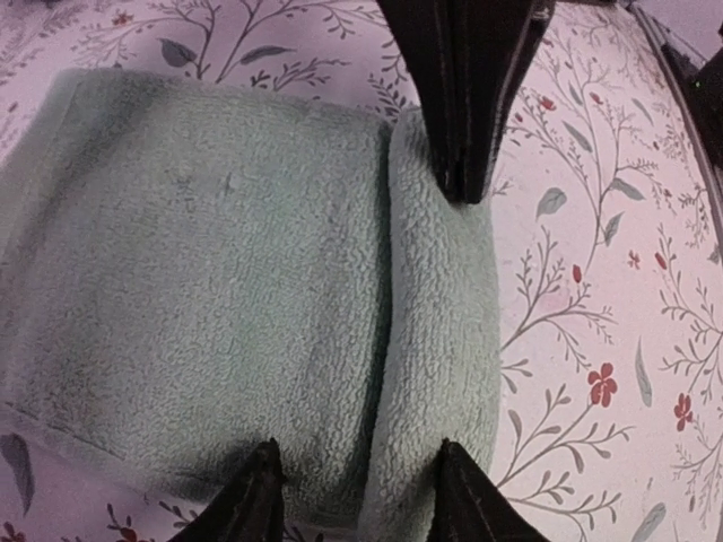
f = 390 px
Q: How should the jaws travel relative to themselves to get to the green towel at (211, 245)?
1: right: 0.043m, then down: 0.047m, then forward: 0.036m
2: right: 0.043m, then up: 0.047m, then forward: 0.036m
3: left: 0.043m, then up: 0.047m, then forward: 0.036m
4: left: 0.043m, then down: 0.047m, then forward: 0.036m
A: 3
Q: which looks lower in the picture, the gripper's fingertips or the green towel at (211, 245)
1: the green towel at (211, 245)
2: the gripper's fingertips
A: 2
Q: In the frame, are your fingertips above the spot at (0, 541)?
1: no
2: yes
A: 2
